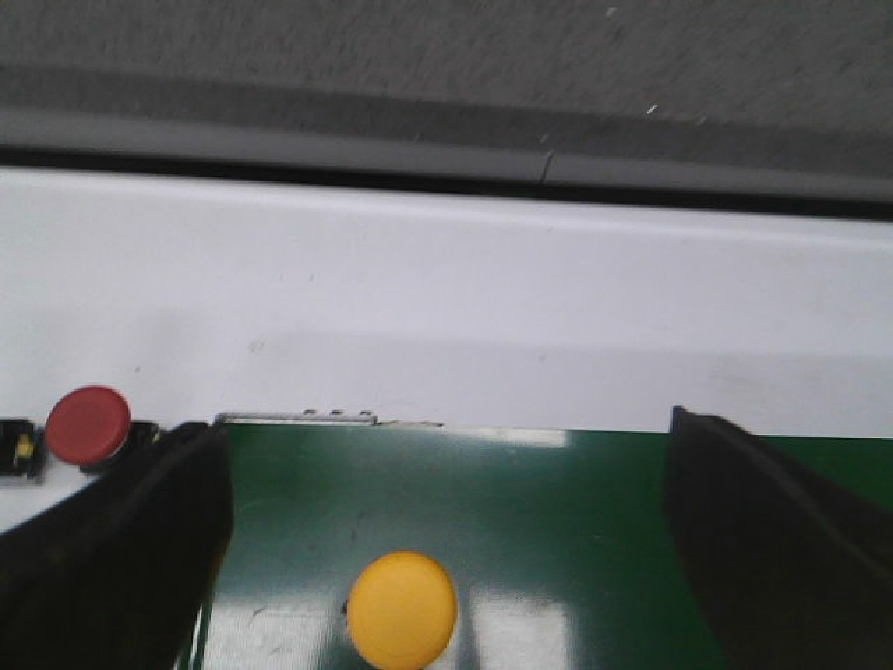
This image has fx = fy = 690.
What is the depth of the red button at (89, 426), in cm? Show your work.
Real size ≈ 3.6 cm
Edge pixels: (62, 399), (115, 452)
Size in the image = sqrt((115 - 62)^2 + (452 - 399)^2) = 75 px
Distance from the camera = focal length * real size / size in the image = 690 * 3.6 / 75 = 33.1 cm
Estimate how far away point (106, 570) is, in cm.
7.4
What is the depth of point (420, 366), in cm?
42.7
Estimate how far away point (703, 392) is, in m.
0.432
